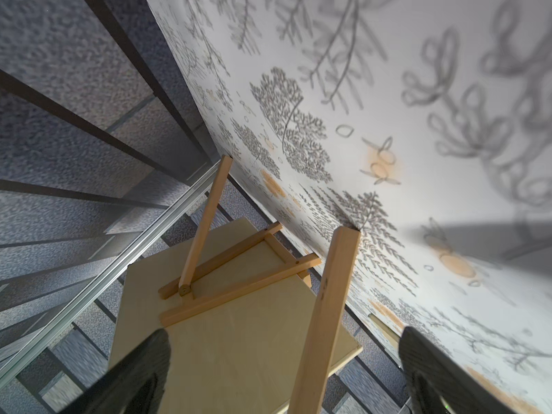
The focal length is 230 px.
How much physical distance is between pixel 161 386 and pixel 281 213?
30.0 cm

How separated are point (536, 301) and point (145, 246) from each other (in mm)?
801

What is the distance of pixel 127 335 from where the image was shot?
1.198 ft

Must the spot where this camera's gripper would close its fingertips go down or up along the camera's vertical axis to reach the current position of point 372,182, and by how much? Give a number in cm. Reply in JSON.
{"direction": "up", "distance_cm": 6.0}

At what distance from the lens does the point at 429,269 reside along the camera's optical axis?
104 mm

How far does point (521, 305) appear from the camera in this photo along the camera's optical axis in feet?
0.234

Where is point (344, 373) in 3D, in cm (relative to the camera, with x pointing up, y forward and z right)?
(-53.7, 78.7, 23.9)

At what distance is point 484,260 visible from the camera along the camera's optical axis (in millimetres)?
70

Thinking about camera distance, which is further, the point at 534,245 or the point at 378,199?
the point at 378,199

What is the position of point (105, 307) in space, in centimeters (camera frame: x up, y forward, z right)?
(-28.3, 70.7, -51.0)

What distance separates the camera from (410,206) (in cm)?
8.2

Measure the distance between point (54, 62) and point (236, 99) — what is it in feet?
0.529

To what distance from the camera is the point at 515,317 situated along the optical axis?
79 mm

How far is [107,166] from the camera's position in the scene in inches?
13.37

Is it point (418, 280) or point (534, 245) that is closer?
point (534, 245)

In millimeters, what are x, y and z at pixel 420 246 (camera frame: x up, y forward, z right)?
(-16, 96, 61)

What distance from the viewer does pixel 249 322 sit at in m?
0.337

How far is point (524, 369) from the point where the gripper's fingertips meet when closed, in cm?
11.0

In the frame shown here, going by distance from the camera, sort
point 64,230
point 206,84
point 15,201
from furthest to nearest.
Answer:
point 64,230, point 15,201, point 206,84

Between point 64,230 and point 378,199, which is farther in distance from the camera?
point 64,230

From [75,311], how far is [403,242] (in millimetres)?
893

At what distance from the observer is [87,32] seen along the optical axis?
0.190 meters

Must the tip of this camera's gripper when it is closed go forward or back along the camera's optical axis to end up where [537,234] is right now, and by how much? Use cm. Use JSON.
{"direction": "back", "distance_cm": 4.4}

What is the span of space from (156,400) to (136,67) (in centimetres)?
27.8

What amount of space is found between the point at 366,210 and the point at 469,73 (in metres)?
0.076

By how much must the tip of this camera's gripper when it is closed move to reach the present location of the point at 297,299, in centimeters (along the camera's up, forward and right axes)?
(-8.2, 26.1, 3.1)

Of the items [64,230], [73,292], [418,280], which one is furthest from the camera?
[73,292]
